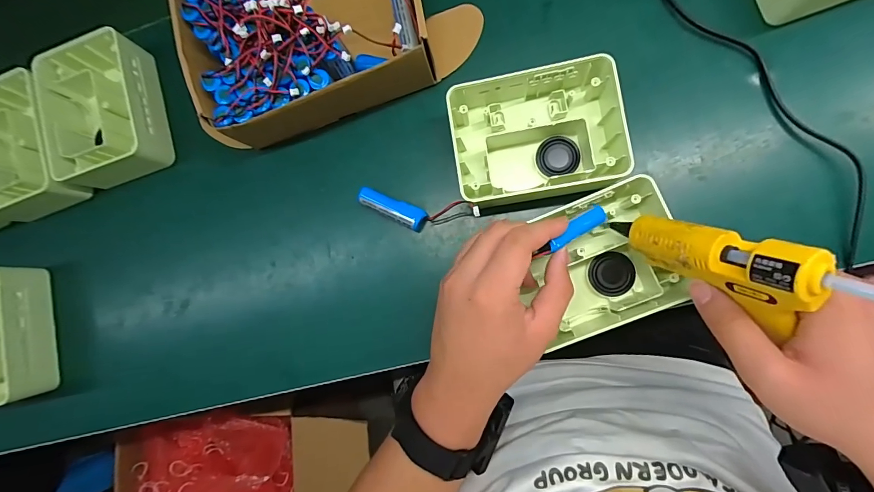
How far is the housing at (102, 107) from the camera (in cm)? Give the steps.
Edge pixels: (85, 34), (117, 185)
Physical span ≈ 16.5 cm
Span in the image = √((117 − 85)² + (185 − 34)²) = 154 px
Focal length ≈ 390 px
Distance = focal length × physical span ÷ span in the image = 390 × 16.5 ÷ 154 = 41.8 cm
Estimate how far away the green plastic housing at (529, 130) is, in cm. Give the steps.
Edge pixels: (453, 152), (626, 118)
Physical span ≈ 15.7 cm
Span in the image = √((626 − 453)² + (152 − 118)²) = 176 px
Distance = focal length × physical span ÷ span in the image = 390 × 15.7 ÷ 176 = 34.8 cm
